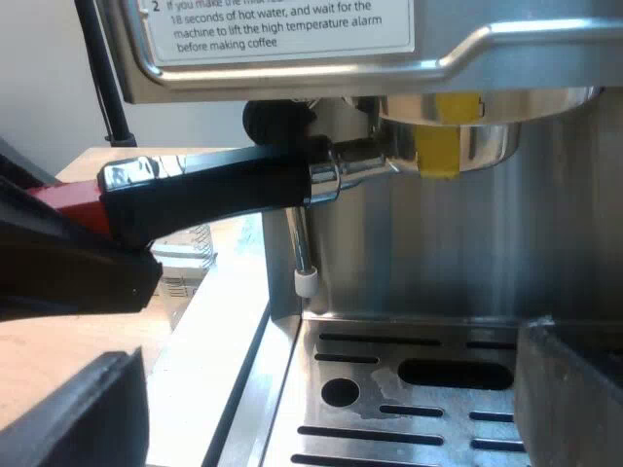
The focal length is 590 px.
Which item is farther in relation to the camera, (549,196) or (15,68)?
(15,68)

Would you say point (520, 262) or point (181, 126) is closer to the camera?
point (520, 262)

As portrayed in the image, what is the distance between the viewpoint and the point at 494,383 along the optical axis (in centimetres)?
29.5

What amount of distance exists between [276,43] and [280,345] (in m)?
0.21

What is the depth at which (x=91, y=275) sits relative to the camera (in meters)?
0.20

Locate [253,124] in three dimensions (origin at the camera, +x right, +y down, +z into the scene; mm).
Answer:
(-31, -57, 279)

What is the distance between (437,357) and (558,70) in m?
0.19

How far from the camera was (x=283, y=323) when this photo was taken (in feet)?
1.14

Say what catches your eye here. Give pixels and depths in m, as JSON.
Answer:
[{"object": "steel espresso machine", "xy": [545, 243], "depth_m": 0.300}]

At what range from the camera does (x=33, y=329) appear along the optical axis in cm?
45.3

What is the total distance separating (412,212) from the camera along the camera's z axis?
0.991 ft

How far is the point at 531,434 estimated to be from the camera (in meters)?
0.10

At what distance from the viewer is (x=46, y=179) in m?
0.22

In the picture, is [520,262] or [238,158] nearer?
[238,158]

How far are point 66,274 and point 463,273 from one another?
20.0cm

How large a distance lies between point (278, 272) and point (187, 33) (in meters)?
0.20

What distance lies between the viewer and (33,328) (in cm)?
45.4

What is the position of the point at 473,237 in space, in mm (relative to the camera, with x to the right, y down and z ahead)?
(78, -3, 304)
